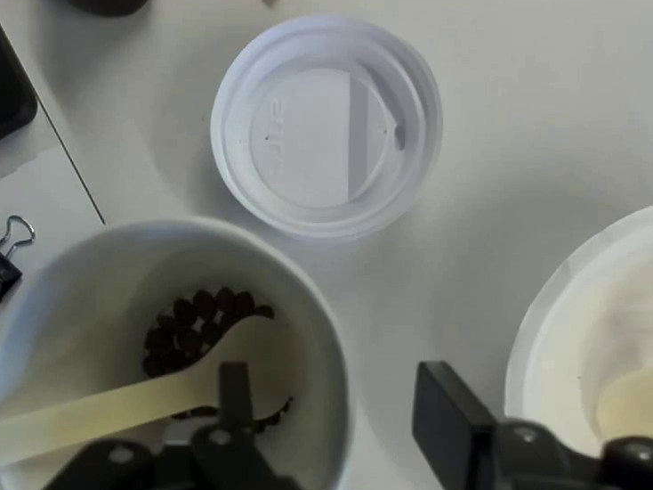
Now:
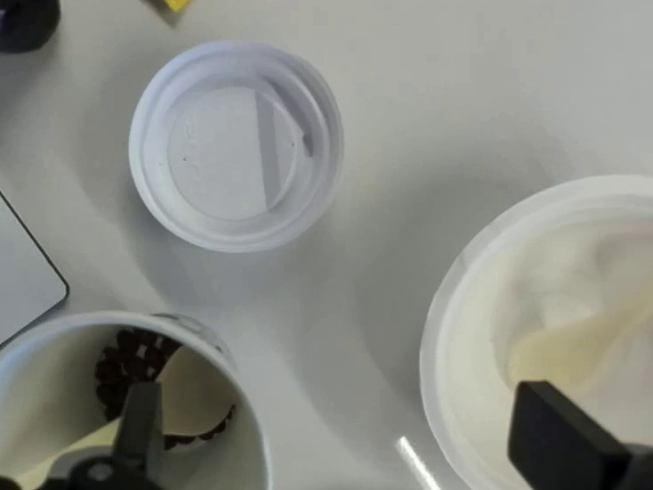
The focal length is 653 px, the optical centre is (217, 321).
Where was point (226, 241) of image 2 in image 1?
[301, 226]
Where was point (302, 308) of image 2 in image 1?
[371, 315]
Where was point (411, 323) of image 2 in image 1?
[490, 346]
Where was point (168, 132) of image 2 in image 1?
[253, 107]
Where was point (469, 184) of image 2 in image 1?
[569, 202]
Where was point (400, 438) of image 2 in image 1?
hidden
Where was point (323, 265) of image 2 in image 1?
[399, 271]
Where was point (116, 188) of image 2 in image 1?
[188, 164]
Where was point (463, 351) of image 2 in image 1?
[549, 379]
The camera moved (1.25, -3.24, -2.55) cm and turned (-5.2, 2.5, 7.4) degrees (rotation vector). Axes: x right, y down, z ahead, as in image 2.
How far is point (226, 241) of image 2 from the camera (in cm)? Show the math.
Match in image 1: (301, 226)
Lens distortion: small
Without the rotation = (301, 226) rotated by (5.2, -2.5, -7.4) degrees = (257, 157)
Disparity in y = 157 - 241 = -84 px
Pixels from centre = 157 - 321 = -164 px
Depth = (focal length · move down - pixels from centre · move ahead) / disparity = (653 · (-3.24) - (-164) · (-2.55)) / (-84) = (-2115.72 - 418.2) / (-84) = -2533.92 / (-84) = 30.2 cm
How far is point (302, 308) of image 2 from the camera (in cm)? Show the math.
Match in image 1: (371, 315)
Lens distortion: small
Without the rotation = (371, 315) rotated by (5.2, -2.5, -7.4) degrees = (336, 238)
Disparity in y = 238 - 308 = -70 px
Pixels from centre = 238 - 321 = -83 px
Depth = (focal length · move down - pixels from centre · move ahead) / disparity = (653 · (-3.24) - (-83) · (-2.55)) / (-70) = (-2115.72 - 211.65) / (-70) = -2327.37 / (-70) = 33.2 cm
